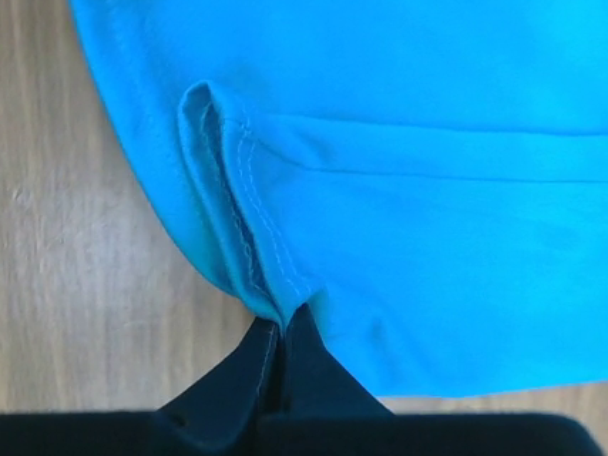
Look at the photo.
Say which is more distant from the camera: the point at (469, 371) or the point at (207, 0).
point at (469, 371)

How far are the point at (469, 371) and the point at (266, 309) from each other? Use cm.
8.6

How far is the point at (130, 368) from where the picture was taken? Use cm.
18.3

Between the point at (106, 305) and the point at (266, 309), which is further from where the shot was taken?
point at (106, 305)

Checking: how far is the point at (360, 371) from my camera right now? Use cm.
18.4

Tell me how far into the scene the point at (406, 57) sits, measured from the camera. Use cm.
16.8

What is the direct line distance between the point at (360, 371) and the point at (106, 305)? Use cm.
8.5

